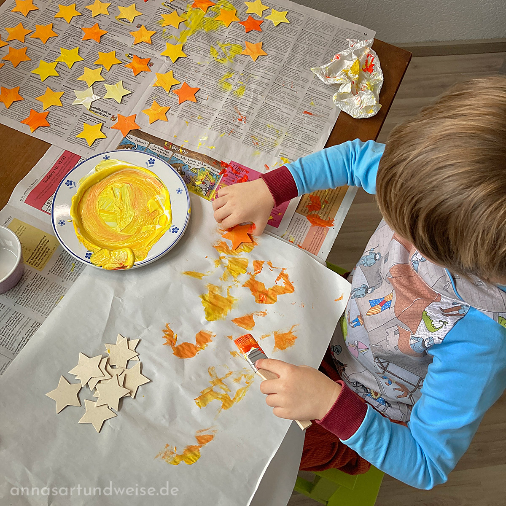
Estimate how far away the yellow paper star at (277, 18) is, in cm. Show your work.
Opposite edges: (265, 18), (287, 18)
True span ~ 4.3 cm
Span in pixels = 287 - 265 = 22 px
Focal length ~ 420 px
Depth = focal length * true span / span in pixels = 420 * 4.3 / 22 = 82.1 cm
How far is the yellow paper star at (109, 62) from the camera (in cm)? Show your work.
Opposite edges: (95, 64), (115, 51)
True span ~ 4.3 cm
Span in pixels = sqrt((115 - 95)**2 + (64 - 51)**2) = 24 px
Depth = focal length * true span / span in pixels = 420 * 4.3 / 24 = 75.2 cm
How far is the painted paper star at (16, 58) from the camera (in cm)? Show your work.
Opposite edges: (1, 58), (30, 58)
True span ~ 5.2 cm
Span in pixels = 30 - 1 = 29 px
Depth = focal length * true span / span in pixels = 420 * 5.2 / 29 = 75.3 cm
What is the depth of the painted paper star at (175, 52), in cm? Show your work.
Opposite edges: (160, 54), (186, 54)
True span ~ 4.8 cm
Span in pixels = 186 - 160 = 26 px
Depth = focal length * true span / span in pixels = 420 * 4.8 / 26 = 77.5 cm
